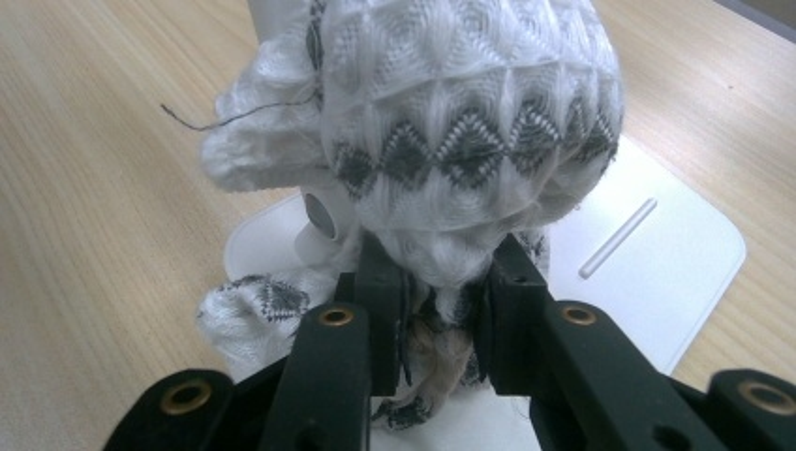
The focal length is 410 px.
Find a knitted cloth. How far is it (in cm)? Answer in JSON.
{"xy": [449, 96], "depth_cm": 6.2}
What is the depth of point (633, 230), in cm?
15.5
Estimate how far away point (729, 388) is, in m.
0.06
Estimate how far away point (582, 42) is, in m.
0.07
